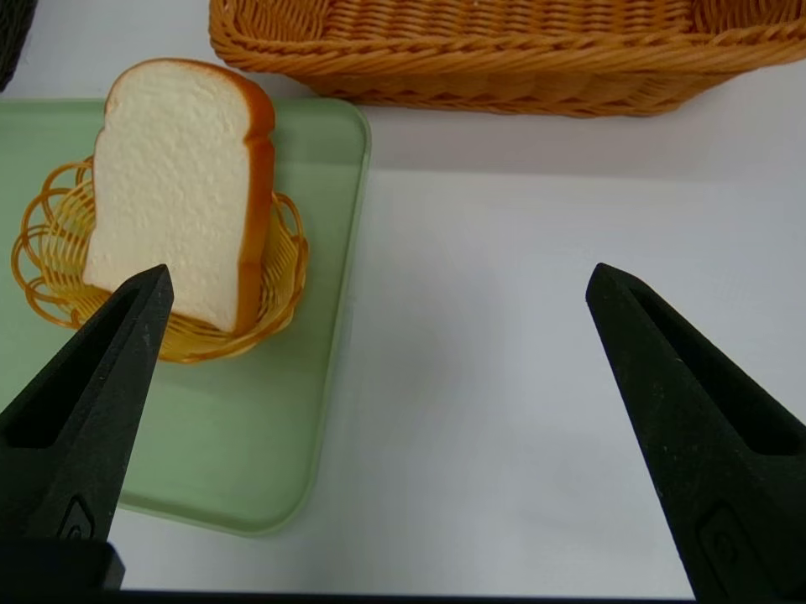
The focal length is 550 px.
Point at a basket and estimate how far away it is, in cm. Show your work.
Pixel: (563, 57)
Endpoints: (222, 58), (803, 58)
Size in pixels = 803 - 222 = 581 px
Actual size ≈ 25.8 cm
Distance from the camera = focal length · actual size / size in pixels = 550 · 25.8 / 581 = 24.4 cm
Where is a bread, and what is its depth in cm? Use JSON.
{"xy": [182, 177], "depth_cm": 28.4}
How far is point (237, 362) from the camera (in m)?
0.324
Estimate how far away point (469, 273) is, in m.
0.310
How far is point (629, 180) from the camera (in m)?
0.305
